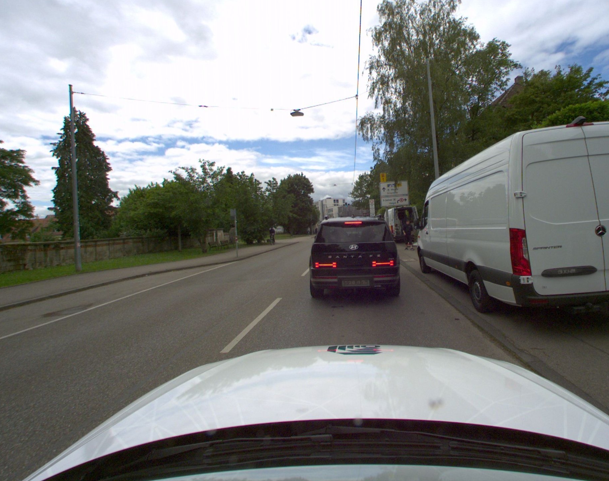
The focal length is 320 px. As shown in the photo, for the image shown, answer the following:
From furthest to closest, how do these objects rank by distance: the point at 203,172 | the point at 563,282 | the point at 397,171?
1. the point at 203,172
2. the point at 397,171
3. the point at 563,282

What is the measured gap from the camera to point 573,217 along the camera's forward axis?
137 inches

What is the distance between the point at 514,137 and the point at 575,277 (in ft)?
6.05

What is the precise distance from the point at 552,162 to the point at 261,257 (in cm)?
1803

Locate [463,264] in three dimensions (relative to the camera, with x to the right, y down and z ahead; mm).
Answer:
(2904, 430, 5553)

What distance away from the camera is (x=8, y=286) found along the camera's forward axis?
12.7 m

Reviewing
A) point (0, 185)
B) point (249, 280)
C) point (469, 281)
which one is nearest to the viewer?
point (469, 281)

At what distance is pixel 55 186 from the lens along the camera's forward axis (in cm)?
4910

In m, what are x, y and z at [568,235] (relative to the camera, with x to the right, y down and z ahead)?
(3.19, -0.05, 3.49)

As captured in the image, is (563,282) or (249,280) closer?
(563,282)

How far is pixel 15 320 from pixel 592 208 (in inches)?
423

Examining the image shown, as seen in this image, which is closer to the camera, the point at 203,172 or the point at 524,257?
the point at 524,257

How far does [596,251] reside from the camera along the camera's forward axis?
11.2 feet

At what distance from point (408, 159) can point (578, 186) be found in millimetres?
17162

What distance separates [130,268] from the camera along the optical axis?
657 inches

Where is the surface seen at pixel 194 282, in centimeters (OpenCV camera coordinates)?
(-340, 130, 1104)

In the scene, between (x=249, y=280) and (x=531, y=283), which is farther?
(x=249, y=280)

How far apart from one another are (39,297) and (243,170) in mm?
22980

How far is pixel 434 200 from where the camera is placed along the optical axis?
24.4 feet

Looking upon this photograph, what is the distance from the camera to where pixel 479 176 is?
15.3 feet

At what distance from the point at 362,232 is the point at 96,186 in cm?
5118

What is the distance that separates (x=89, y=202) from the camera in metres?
48.7

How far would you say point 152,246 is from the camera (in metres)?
28.2
